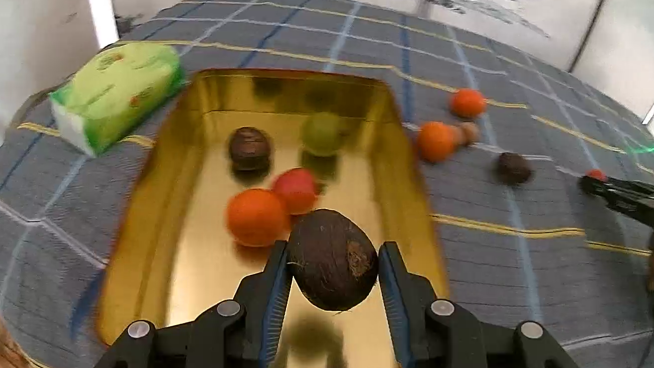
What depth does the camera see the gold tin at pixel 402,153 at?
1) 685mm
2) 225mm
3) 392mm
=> 2) 225mm
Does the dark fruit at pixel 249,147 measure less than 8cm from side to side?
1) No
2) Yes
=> 2) Yes
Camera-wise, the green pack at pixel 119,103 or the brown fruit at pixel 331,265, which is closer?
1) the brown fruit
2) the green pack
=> 1) the brown fruit
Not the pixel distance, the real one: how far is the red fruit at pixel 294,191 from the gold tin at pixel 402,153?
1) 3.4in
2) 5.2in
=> 1) 3.4in
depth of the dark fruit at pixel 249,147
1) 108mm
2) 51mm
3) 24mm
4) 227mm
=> 4) 227mm
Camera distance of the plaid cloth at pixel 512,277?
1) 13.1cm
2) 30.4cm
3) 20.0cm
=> 3) 20.0cm
